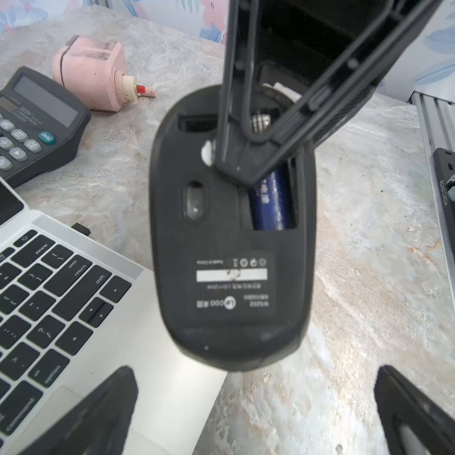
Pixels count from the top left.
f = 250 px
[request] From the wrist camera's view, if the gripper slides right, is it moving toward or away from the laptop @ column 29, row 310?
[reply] Away from
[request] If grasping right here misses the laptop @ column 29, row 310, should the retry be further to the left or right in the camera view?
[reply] Left
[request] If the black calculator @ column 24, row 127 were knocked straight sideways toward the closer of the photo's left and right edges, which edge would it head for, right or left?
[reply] Left
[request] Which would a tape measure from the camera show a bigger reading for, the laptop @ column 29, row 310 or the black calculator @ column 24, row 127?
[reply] The black calculator
